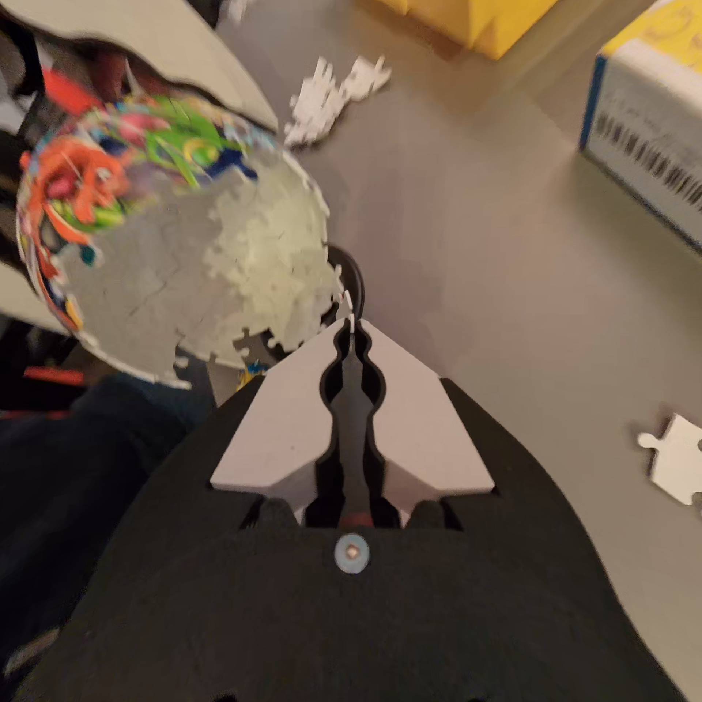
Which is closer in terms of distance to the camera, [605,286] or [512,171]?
[605,286]

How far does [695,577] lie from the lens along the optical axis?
10.4 centimetres

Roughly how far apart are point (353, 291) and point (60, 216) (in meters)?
0.14

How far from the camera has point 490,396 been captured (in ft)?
0.48

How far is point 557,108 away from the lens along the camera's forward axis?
15.1 centimetres

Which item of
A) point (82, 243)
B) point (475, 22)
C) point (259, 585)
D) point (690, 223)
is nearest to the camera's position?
point (259, 585)

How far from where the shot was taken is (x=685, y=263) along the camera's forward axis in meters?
0.12

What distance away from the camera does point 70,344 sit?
1554 mm

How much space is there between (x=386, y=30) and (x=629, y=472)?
31.0cm

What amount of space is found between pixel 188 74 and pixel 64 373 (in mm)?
2220

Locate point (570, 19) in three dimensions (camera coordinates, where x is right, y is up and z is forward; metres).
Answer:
(0.115, 0.174, 0.155)

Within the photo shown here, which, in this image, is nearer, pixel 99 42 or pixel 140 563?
pixel 140 563

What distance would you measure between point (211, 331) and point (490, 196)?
16.6 cm

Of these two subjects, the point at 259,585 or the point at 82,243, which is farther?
the point at 82,243

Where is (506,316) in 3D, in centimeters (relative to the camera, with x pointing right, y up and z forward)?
(7.8, 1.7, 14.7)

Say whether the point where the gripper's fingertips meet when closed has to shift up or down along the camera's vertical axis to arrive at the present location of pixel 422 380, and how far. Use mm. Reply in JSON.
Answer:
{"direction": "down", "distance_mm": 24}

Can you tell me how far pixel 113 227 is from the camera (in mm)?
85

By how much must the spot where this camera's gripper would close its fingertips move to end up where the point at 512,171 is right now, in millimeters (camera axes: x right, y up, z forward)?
(85, 81, 4)

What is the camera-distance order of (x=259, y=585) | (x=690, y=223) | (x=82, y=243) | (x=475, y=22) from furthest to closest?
(x=475, y=22), (x=690, y=223), (x=82, y=243), (x=259, y=585)

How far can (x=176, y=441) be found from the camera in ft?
0.85

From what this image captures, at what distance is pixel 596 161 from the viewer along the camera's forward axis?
140 mm

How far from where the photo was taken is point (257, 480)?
0.07 meters

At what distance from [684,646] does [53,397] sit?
0.59 meters

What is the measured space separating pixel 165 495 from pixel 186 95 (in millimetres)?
140

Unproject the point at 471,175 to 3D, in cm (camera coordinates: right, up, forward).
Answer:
(6.8, 10.0, 16.7)

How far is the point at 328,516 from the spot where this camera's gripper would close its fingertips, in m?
0.12

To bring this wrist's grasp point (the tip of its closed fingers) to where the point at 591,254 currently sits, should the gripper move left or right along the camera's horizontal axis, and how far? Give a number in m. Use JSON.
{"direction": "right", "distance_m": 0.109}
